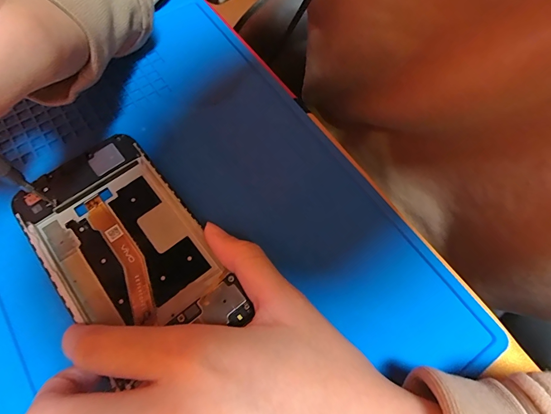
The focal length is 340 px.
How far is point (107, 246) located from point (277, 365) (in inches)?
4.25

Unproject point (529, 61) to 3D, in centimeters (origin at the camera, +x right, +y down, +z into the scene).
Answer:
(14.4, -8.2, 19.2)

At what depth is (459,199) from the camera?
1.006 ft

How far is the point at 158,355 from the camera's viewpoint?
11.2 cm

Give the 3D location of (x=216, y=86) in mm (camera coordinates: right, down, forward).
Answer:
(-38, -77, 217)

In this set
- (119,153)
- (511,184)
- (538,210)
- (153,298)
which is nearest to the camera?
(153,298)

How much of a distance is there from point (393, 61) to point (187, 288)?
0.24 meters

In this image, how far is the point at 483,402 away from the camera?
11.2 centimetres

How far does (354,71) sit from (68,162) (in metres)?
0.25

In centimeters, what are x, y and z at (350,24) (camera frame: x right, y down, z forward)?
(6.3, -15.1, 28.1)

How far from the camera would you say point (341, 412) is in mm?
110

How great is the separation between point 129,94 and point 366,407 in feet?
0.69

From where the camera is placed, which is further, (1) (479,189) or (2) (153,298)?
(1) (479,189)

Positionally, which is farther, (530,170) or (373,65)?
(373,65)

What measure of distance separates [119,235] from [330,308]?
0.11 meters

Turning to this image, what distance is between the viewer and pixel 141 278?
16.5 centimetres

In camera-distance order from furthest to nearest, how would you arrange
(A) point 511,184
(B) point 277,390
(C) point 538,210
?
(A) point 511,184 → (C) point 538,210 → (B) point 277,390

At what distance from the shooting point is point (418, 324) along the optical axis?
165mm

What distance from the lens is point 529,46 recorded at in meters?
0.19

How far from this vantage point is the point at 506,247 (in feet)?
0.85

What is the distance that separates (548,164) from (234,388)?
24.1cm

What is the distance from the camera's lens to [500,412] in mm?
109
